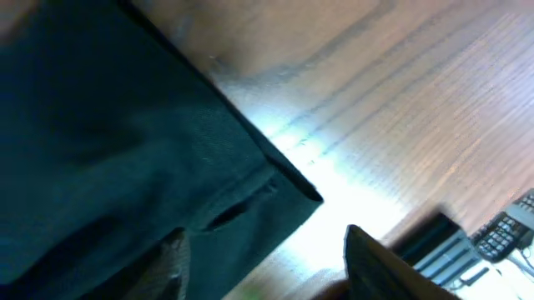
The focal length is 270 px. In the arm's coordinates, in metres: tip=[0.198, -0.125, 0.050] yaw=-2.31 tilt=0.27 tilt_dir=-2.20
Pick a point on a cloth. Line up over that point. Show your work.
Cloth: pixel (136, 161)
Going straight down, the gripper lands at: (234, 168)
Gap right in the image: about -0.050 m
Gap up in the image: about 0.010 m
Image right, in the arm's axes = (cos(yaw), sin(yaw)) = (cos(-2.31), sin(-2.31)) = (-0.674, -0.739)
Image up, in the arm's axes = (-sin(yaw), cos(yaw)) = (0.739, -0.674)
Move = gap right * image right + gap up * image up = -0.050 * (-0.674, -0.739) + 0.010 * (0.739, -0.674) = (0.041, 0.030) m
Target = tip + move = (0.198, -0.125) + (0.041, 0.030) = (0.239, -0.095) m
Distance to move = sqrt(0.041^2 + 0.030^2) = 0.051 m
Lined up already (within 0.02 m)? 0.051 >= 0.02, so no
